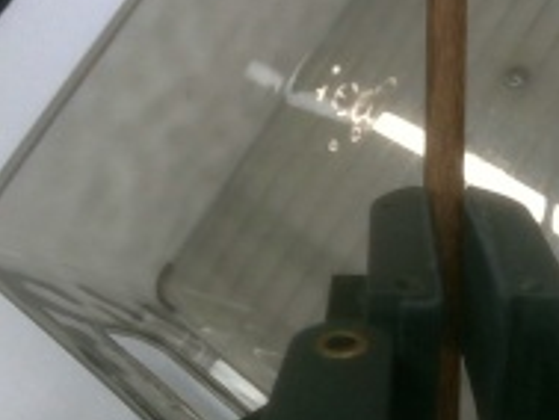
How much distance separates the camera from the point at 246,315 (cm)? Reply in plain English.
It's about 22.0 centimeters away.

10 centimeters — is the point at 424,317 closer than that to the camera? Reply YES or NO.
YES

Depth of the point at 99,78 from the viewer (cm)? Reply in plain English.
It's about 18.1 centimeters away.

